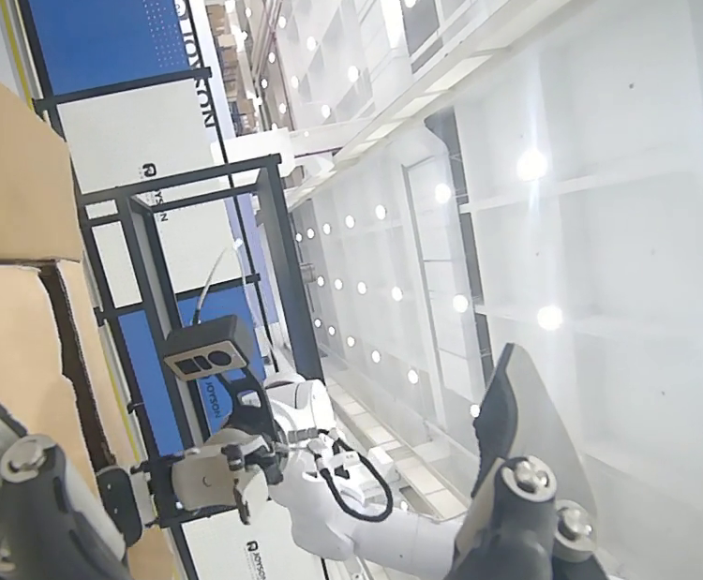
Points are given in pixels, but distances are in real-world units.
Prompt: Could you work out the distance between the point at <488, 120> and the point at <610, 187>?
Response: 4.5 ft

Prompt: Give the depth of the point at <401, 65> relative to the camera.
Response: 17.2 ft

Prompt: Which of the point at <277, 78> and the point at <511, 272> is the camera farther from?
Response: The point at <277, 78>

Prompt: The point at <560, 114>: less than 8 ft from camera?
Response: No

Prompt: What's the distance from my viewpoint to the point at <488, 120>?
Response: 16.5 ft

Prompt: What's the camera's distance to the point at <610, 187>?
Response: 14.9 ft

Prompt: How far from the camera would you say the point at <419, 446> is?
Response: 21.9 ft

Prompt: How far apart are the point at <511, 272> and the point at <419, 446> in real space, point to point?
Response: 9.7 ft

